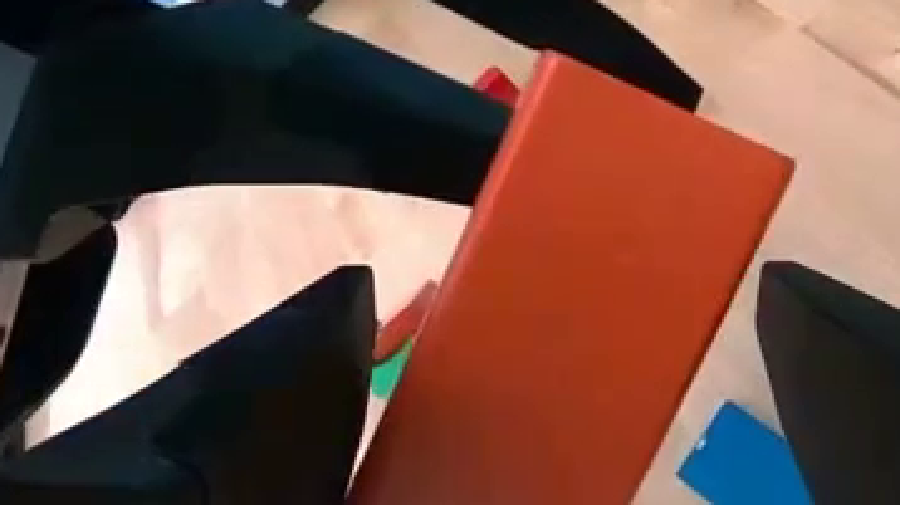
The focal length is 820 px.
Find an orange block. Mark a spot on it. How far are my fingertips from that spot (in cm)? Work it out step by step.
Where the fingertips would meet: pixel (574, 308), depth ≈ 11.0 cm
Orange block: pixel (629, 197), depth ≈ 8.3 cm
Ahead = object depth - fingertip depth = 8.3 - 11.0 = -2.7 cm
Right of the fingertips ≈ 0.3 cm
Down from the fingertips ≈ -1.6 cm
Straight-line distance = √(ahead² + right² + down²) = √((-2.7)² + 0.3² + (-1.6)²) = 3.2 cm
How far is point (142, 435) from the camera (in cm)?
6.3
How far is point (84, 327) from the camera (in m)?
0.15
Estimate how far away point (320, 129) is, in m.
0.10
